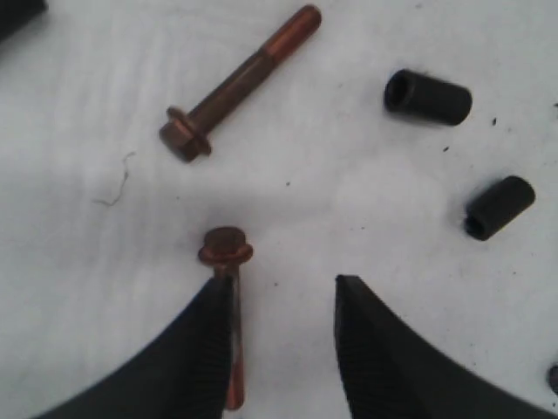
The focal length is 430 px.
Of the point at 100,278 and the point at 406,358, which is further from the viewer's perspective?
the point at 100,278

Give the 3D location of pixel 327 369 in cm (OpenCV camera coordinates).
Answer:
(2.2, 8.3, 20.1)

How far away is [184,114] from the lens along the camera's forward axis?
144 mm

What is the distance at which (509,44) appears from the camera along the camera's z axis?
213mm

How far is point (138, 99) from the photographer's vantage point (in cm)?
15.0

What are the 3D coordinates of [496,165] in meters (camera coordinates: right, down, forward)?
(0.111, -0.013, 0.223)

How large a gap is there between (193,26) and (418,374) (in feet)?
0.432

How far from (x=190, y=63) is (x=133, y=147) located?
3.6 centimetres

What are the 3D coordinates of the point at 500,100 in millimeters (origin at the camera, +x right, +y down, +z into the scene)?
(110, -45, 217)

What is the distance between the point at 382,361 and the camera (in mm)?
76

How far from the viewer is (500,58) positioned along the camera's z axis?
212mm

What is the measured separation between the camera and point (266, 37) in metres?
0.164

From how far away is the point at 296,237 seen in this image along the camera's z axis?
0.183m

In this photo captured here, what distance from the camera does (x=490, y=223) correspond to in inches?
8.12

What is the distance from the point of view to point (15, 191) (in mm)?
140

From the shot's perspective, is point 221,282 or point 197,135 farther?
point 197,135

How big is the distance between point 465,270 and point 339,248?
0.258 feet

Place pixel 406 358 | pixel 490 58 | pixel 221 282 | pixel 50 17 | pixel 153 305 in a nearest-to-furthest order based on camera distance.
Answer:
pixel 406 358 < pixel 221 282 < pixel 50 17 < pixel 153 305 < pixel 490 58

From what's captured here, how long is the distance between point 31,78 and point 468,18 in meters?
0.182

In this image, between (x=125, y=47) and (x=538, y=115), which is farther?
(x=538, y=115)

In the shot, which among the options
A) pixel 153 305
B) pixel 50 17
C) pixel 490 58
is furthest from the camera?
pixel 490 58

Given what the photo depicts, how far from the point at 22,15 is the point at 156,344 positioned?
0.102 meters

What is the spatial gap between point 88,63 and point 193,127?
4.0cm
